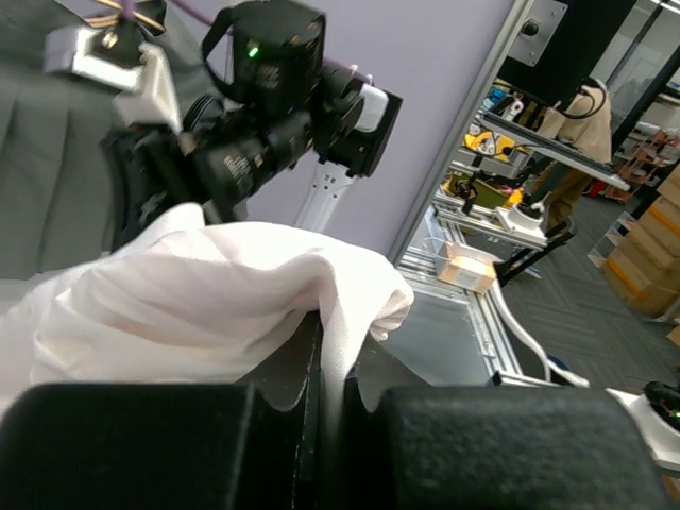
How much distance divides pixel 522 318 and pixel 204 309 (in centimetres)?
288.9

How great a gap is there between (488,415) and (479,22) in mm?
837

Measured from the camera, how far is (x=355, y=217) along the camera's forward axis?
3.140 ft

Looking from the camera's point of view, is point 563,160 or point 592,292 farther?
point 592,292

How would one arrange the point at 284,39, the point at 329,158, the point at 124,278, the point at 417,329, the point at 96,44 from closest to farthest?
the point at 124,278 → the point at 96,44 → the point at 284,39 → the point at 329,158 → the point at 417,329

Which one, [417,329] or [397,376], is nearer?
[397,376]

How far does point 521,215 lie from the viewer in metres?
1.44

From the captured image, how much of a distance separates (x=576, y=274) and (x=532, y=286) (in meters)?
0.73

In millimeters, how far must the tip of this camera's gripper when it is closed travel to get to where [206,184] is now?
158

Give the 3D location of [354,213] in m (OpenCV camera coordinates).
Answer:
(0.029, -0.105, 0.949)

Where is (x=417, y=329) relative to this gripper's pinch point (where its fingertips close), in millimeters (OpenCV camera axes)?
(166, 135, 754)

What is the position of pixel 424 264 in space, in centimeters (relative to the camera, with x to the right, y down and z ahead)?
(22.5, 1.4, 112.8)

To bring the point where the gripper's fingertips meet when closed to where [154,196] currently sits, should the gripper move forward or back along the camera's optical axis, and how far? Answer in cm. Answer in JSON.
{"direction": "forward", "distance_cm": 10.7}

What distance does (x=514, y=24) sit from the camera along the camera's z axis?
0.71m

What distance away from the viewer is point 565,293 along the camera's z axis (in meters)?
3.18

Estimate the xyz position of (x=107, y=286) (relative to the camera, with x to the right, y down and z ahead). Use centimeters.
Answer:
(-7.5, 0.9, 13.3)

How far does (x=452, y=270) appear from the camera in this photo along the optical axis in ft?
3.51

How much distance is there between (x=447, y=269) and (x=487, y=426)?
106.8 centimetres

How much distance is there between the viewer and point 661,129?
204.59 inches

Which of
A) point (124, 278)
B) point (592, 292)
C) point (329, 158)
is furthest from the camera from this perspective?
point (592, 292)

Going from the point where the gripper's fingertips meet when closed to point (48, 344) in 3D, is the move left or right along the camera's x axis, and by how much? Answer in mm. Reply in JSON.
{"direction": "left", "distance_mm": 96}

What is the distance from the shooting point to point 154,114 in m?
0.25

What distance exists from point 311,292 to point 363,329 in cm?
2.4

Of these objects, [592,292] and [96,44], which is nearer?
[96,44]

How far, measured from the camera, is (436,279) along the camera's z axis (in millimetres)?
1084

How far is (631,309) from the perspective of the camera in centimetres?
333.9

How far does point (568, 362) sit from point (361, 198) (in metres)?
2.19
